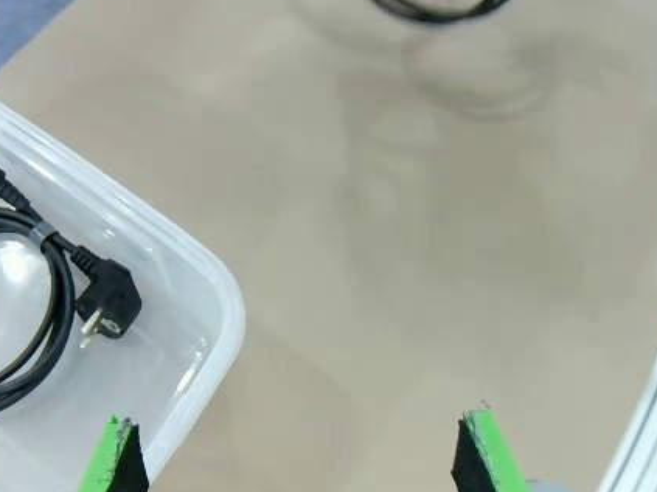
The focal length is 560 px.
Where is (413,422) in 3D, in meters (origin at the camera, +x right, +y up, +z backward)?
(0.058, -0.118, -0.362)

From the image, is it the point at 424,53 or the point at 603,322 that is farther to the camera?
the point at 424,53

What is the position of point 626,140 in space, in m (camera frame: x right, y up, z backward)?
(0.277, 0.101, -0.469)

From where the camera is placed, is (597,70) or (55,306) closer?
(55,306)

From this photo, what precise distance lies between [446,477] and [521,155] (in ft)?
0.85

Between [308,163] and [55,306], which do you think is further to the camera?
[308,163]

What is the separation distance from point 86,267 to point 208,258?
11.7 cm

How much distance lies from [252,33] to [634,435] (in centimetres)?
55.3

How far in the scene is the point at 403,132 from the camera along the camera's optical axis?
0.44 m

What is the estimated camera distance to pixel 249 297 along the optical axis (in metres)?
0.38

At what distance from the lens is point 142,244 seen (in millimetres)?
284

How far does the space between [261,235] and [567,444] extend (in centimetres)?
27.0

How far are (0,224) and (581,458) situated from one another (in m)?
0.45

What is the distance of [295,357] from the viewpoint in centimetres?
36.9

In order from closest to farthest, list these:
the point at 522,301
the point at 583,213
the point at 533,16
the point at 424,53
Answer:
1. the point at 522,301
2. the point at 583,213
3. the point at 424,53
4. the point at 533,16

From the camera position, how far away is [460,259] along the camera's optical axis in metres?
0.41

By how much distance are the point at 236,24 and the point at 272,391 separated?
31.0 cm

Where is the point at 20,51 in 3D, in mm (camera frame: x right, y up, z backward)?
(-272, 179, -432)

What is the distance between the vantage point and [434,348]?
1.252 feet

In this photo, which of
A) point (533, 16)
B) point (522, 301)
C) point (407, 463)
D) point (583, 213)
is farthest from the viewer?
point (533, 16)

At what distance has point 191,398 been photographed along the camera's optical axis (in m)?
0.25

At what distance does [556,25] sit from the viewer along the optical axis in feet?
1.66

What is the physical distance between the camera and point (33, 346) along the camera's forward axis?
12.47 inches
